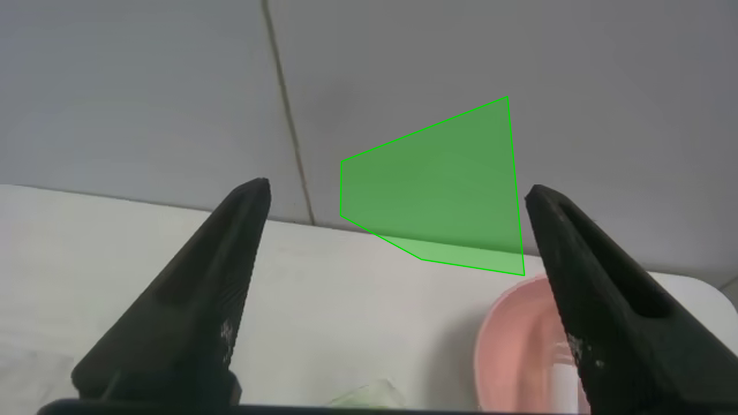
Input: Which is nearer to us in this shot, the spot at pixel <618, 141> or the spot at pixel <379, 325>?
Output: spot at pixel <618, 141>
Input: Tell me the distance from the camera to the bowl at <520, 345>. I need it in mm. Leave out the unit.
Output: 283
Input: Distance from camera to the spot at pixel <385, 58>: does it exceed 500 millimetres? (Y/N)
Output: N
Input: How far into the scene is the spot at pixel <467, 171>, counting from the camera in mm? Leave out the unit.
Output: 302
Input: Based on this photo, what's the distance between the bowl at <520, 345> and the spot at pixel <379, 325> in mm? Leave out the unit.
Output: 112
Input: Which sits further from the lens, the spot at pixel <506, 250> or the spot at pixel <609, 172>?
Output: spot at pixel <506, 250>
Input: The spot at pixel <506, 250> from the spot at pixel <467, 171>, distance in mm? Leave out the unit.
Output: 115
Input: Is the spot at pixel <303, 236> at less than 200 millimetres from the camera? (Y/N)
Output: N
